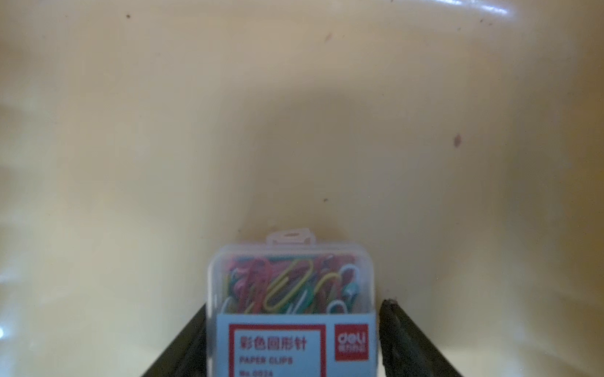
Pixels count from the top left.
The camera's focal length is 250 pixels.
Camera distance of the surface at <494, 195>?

10.4 centimetres.

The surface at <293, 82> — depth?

9.6 centimetres.

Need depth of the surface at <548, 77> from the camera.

9.9 centimetres.

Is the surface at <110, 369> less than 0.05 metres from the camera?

No.

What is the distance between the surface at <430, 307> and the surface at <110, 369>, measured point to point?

13.2 centimetres.

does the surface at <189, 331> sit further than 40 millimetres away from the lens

Yes.

